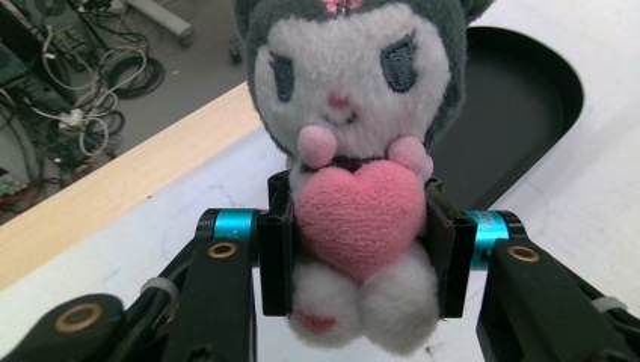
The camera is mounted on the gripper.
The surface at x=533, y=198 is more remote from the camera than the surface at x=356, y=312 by 21.4 cm.
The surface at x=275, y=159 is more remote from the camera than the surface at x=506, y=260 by 25.0 cm.
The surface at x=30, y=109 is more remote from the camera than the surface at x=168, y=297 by 107.9 cm.
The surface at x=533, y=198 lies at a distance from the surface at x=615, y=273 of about 7.7 cm.
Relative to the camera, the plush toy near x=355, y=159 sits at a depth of 6.8 cm.
